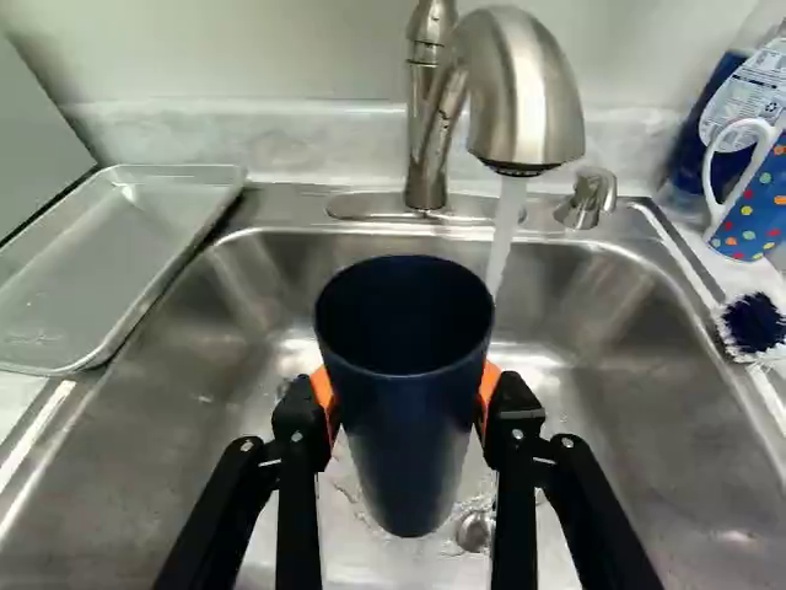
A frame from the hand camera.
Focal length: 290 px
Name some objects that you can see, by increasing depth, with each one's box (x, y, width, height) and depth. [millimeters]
stainless steel faucet: [404, 0, 181, 211]; 119 mm
metal baking tray: [0, 165, 244, 211]; 316 mm
stainless steel sink: [0, 186, 786, 404]; 370 mm

